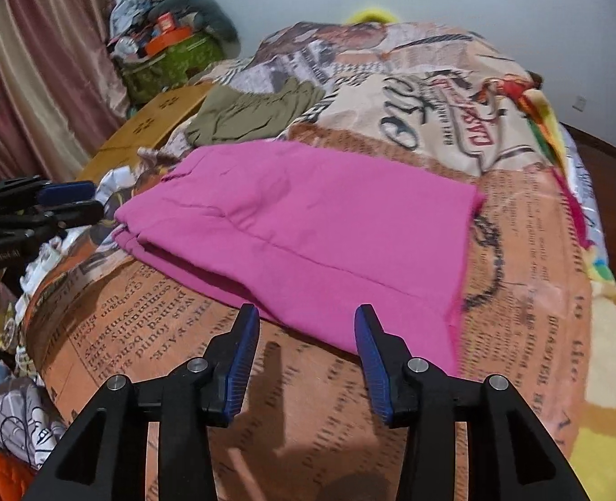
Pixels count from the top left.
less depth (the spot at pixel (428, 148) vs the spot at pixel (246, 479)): the spot at pixel (246, 479)
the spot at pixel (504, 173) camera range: 27 cm
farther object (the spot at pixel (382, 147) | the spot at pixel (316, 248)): the spot at pixel (382, 147)
